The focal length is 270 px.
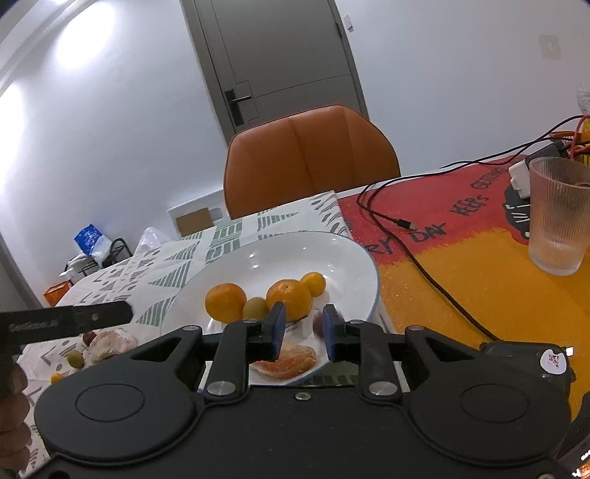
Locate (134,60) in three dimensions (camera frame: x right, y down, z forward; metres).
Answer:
(-1.071, -1.172, 1.215)

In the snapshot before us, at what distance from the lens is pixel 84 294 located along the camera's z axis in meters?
0.47

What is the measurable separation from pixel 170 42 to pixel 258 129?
1.24m

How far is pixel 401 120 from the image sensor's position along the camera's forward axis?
45.61 inches

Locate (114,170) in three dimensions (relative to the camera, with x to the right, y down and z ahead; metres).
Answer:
(-1.288, -0.508, 1.521)

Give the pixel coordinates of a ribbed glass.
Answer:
[556, 217]

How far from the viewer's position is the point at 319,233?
0.30 metres

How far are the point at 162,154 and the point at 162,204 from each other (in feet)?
1.13

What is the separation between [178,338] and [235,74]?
1.69m

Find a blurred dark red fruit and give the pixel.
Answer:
(318,324)

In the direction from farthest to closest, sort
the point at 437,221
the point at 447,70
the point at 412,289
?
the point at 447,70 > the point at 437,221 > the point at 412,289

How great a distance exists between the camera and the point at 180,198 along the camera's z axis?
5.490ft

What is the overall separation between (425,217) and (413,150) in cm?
95.9

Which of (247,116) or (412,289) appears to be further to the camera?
(247,116)

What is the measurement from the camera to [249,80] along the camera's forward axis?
139.8cm

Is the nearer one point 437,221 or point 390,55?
point 437,221

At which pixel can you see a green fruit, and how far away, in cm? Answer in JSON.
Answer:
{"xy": [254, 307], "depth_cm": 24.4}

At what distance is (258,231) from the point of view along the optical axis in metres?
0.46

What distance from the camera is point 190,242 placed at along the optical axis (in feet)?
1.70

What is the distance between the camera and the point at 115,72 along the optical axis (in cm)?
122.1

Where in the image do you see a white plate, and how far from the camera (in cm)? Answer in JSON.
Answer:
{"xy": [332, 243], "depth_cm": 29.0}
